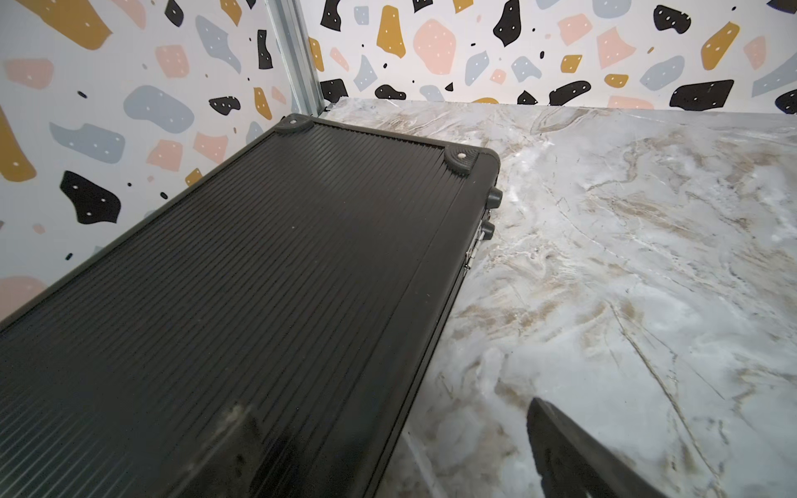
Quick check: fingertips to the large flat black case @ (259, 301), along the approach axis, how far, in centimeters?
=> 5.9
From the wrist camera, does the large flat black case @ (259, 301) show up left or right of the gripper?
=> left
